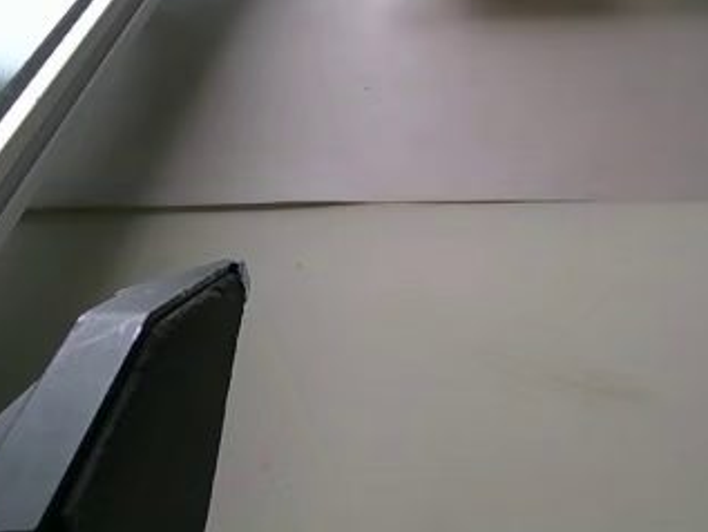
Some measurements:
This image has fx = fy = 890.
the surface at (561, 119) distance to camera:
33 cm
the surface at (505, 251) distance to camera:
28 cm
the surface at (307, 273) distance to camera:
29 cm
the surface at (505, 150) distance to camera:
32 cm
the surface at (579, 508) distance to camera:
21 cm
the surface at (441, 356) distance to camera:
25 cm
